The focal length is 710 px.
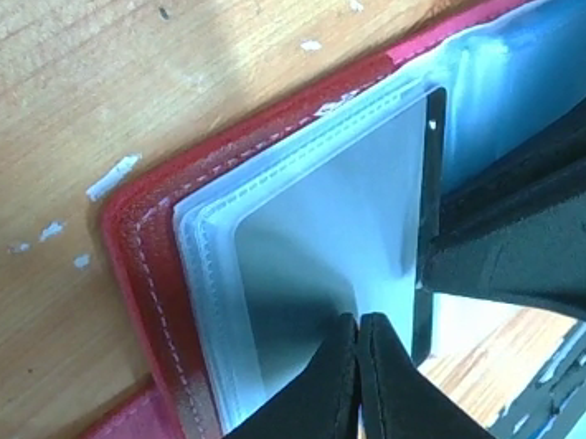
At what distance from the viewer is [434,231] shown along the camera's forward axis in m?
0.159

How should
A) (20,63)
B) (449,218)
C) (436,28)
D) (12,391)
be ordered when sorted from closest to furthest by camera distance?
(20,63) → (12,391) → (436,28) → (449,218)

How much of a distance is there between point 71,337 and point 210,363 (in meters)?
0.026

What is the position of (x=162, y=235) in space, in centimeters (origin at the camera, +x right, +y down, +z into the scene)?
(-1.9, 0.2, 10.8)

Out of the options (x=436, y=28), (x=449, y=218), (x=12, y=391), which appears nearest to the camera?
(x=12, y=391)

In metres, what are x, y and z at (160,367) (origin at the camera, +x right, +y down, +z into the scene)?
(-0.022, 0.025, 0.121)

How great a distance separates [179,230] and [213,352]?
2.7cm

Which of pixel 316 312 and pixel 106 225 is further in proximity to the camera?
pixel 316 312

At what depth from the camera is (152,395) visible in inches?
4.97

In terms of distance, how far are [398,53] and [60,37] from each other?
0.208 feet

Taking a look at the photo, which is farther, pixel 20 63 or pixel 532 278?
pixel 532 278

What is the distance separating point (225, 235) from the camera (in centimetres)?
11.4

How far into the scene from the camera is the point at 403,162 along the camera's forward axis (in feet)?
0.459

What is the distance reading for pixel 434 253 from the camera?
151mm

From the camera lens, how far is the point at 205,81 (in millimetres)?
105

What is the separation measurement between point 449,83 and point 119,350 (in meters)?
0.079

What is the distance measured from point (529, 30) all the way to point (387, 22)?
0.042 m

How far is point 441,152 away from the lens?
14.8 cm

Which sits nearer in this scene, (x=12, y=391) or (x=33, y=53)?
(x=33, y=53)

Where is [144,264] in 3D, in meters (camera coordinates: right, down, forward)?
(-0.022, 0.007, 0.109)

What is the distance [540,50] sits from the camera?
6.07 inches

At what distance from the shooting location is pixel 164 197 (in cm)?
10.5
